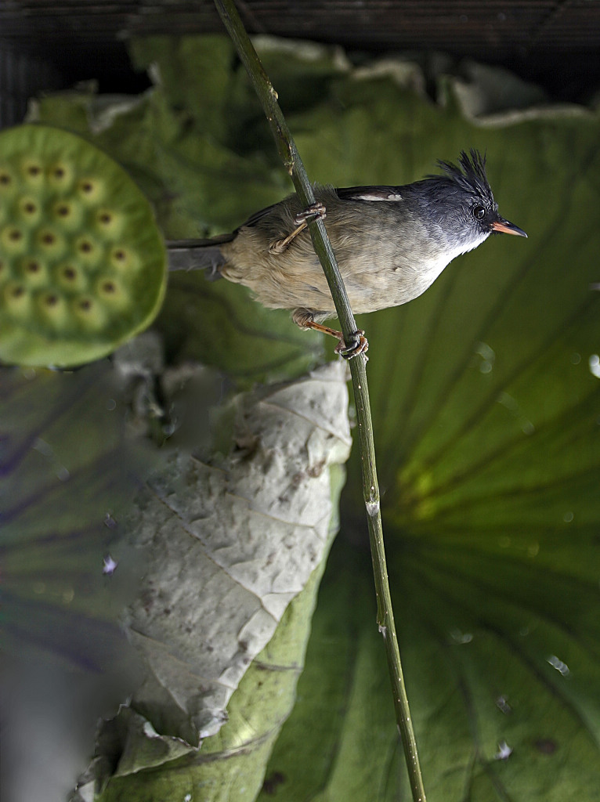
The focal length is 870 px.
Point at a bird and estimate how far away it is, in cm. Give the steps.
Location: (360, 243)
Opposite edges: (170, 268), (497, 210)
Size in the image = √((497 − 170)² + (268 − 210)²) = 332 px
Actual size ≈ 8.4 cm
Depth = focal length × actual size / size in the image = 870 × 8.4 / 332 = 22.0 cm
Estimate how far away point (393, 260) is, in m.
0.211
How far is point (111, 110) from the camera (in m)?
0.315
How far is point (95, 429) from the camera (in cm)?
31.0
